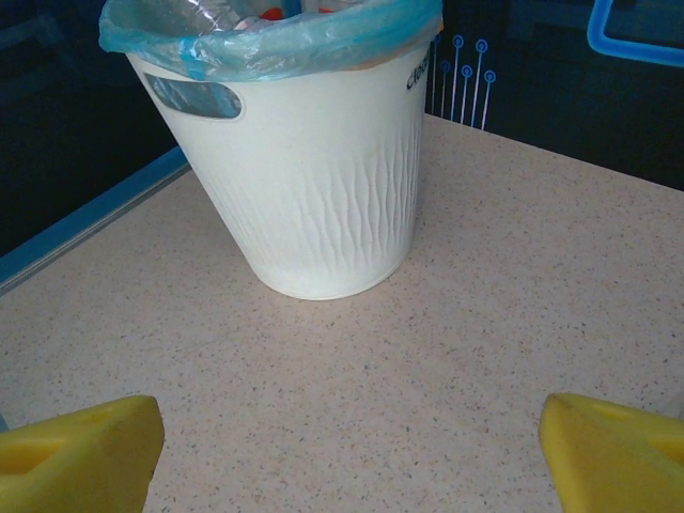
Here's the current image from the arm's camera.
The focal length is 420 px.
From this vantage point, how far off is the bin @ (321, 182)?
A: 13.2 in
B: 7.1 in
A
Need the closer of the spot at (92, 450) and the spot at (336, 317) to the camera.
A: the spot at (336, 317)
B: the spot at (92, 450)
B
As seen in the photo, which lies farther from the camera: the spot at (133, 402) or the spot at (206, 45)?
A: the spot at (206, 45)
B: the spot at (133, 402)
A
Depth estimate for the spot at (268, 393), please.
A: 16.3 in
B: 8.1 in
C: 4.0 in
A
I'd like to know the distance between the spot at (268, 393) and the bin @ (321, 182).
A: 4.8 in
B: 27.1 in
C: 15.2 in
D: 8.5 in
D
